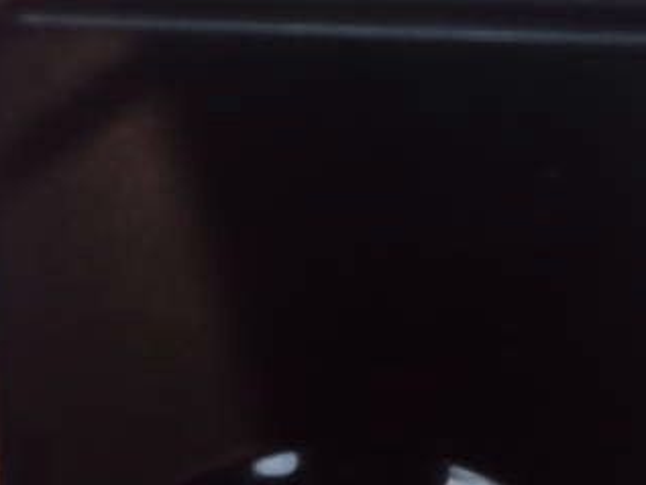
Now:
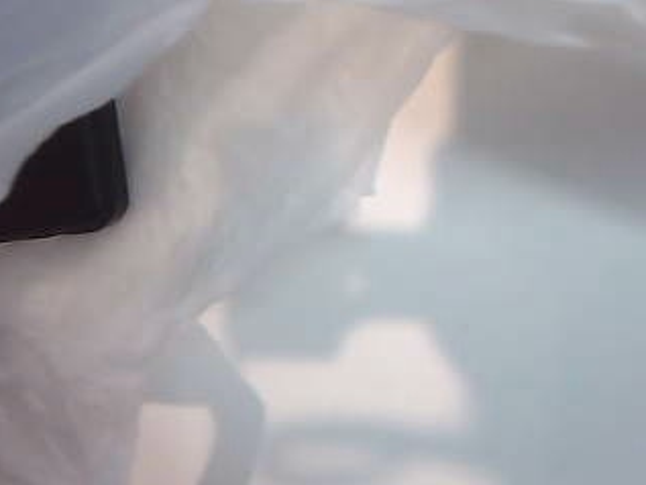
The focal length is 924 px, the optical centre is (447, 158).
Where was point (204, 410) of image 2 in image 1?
out of view
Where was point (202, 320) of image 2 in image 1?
out of view
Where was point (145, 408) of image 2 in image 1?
out of view
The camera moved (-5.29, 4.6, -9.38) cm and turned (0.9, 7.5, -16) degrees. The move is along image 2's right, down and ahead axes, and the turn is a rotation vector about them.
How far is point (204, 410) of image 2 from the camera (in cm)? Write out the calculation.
In image 1: out of view, so can't triangulate
Depth ≈ 26.7 cm
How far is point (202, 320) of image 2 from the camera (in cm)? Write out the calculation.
In image 1: out of view, so can't triangulate
Depth ≈ 26.5 cm
